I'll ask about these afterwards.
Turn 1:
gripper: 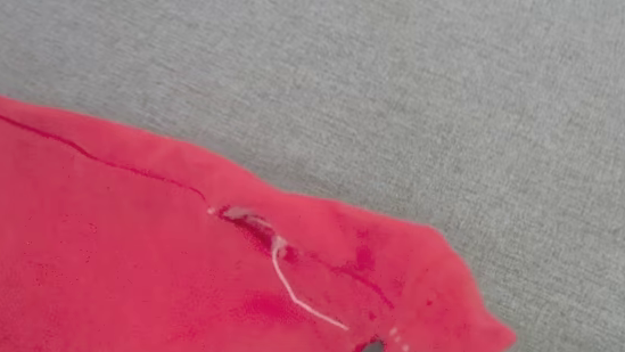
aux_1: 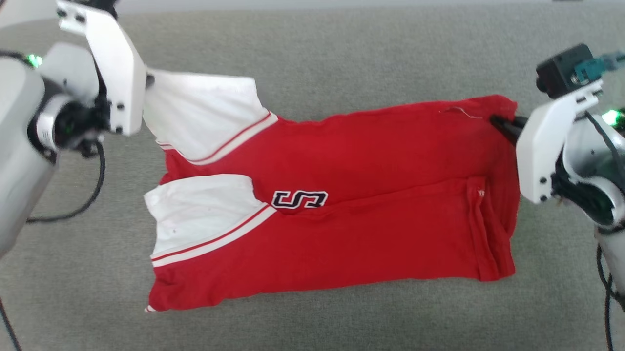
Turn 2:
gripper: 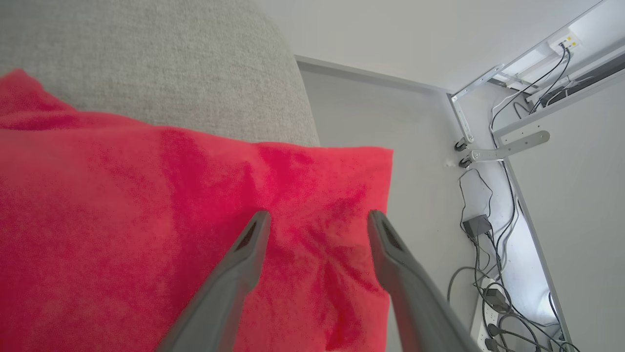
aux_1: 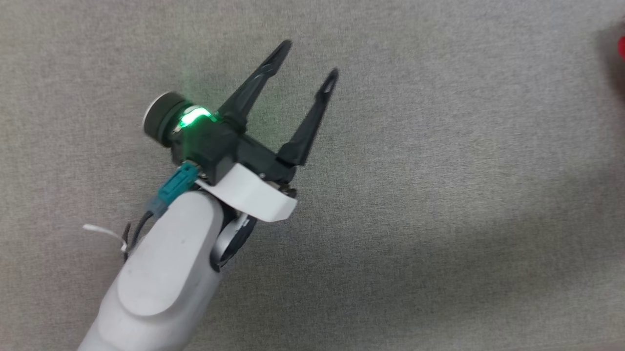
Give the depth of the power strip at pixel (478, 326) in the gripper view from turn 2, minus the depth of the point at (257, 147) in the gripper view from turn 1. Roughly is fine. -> 444 mm
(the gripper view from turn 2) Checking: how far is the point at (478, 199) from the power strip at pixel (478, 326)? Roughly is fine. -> Approximately 430 mm
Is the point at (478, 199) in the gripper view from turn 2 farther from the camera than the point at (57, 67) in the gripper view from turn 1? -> Yes
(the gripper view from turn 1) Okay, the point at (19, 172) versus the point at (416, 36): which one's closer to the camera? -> The point at (19, 172)
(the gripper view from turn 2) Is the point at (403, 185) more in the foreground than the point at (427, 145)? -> Yes
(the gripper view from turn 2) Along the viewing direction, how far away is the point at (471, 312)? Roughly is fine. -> Approximately 692 mm
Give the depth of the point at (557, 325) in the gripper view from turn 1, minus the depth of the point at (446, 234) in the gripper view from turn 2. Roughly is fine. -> -559 mm
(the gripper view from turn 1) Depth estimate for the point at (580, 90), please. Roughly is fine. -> Approximately 242 mm
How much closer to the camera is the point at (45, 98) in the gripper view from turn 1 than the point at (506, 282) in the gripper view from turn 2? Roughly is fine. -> 546 mm
